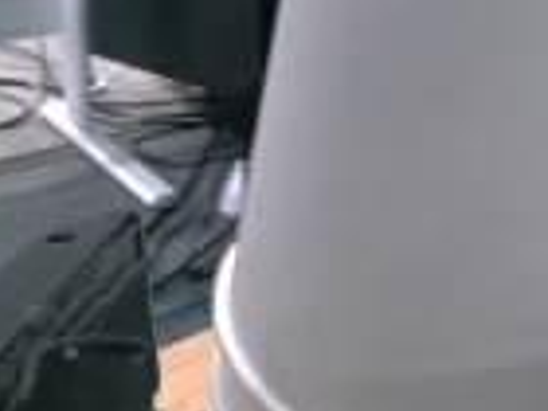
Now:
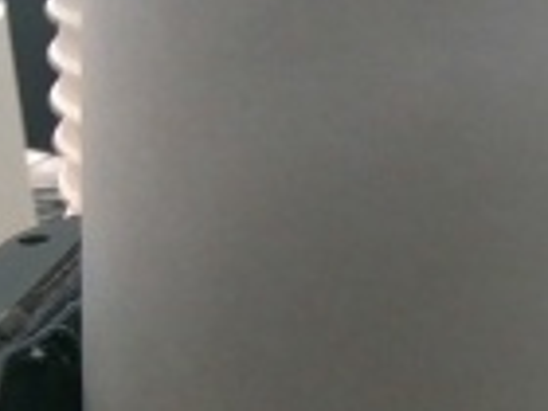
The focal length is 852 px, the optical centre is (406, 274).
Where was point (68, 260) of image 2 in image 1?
on the gripper
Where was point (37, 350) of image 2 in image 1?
on the gripper
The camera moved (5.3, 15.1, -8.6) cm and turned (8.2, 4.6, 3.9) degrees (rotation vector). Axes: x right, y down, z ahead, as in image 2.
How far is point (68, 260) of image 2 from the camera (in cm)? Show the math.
In image 1: it moves with the camera, so can't triangulate
Estimated depth ≈ 9.0 cm
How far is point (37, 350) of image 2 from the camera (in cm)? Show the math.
In image 1: it moves with the camera, so can't triangulate
Estimated depth ≈ 7.7 cm
